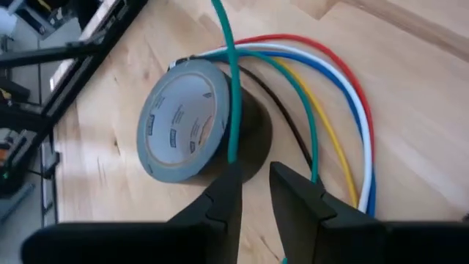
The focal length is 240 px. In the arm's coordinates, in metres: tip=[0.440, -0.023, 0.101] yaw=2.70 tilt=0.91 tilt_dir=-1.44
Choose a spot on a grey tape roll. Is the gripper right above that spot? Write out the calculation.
Grey tape roll: at (183, 121)
Spot straight below the gripper: (322, 192)
Error right in the picture ~ -0.122 m
Error up in the picture ~ 0.076 m
Picture right, in the arm's axes = (cos(yaw), sin(yaw)) = (cos(2.70), sin(2.70)) = (-0.904, 0.427)
Picture up, in the arm's axes = (-sin(yaw), cos(yaw)) = (-0.427, -0.904)
Move = error right * picture right + error up * picture up = -0.122 * (-0.904, 0.427) + 0.076 * (-0.427, -0.904) = (0.078, -0.121) m
Target = tip + move = (0.440, -0.023) + (0.078, -0.121) = (0.518, -0.144) m
Length of the move = sqrt(0.078**2 + (-0.121)**2) = 0.144 m
Lined up (within 0.02 m)? 0.144 >= 0.02, so no
